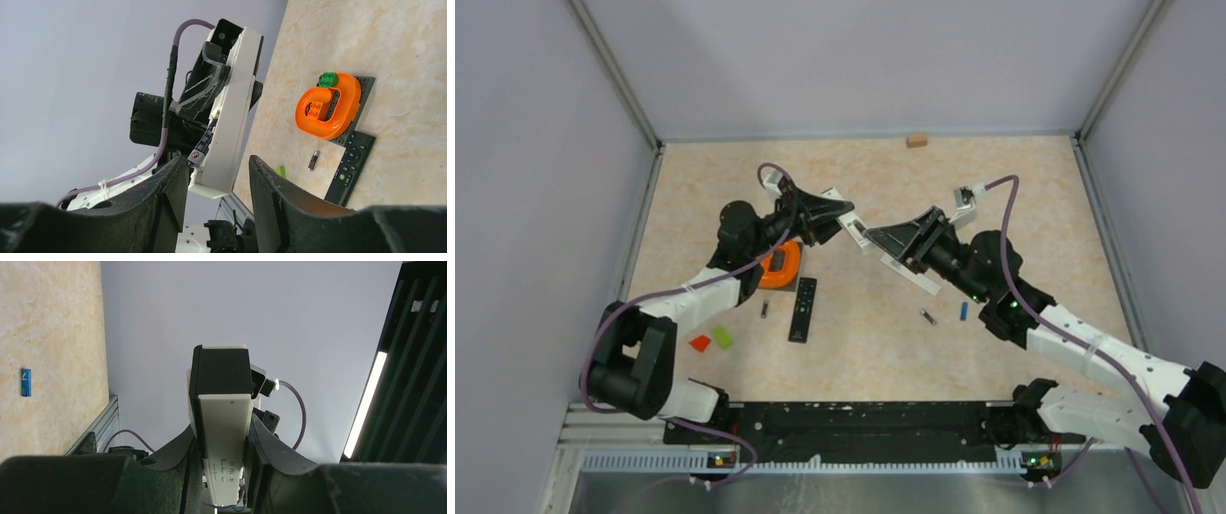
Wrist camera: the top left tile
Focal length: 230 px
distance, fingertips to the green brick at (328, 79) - 37.8 cm.
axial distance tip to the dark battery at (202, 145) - 1.3 cm.
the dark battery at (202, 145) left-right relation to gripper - Left.
